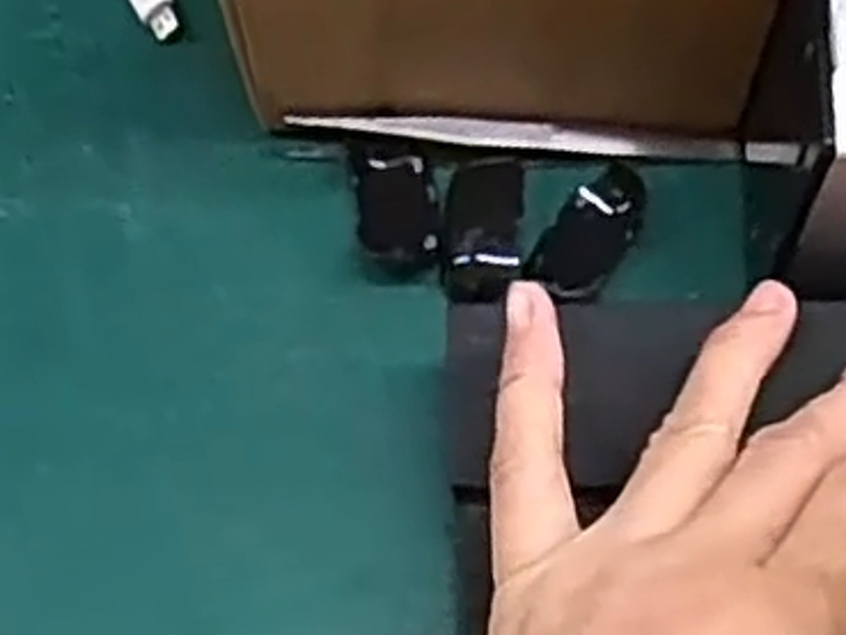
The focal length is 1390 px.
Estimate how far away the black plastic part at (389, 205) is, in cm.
36.3
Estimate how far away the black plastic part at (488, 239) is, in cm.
36.3
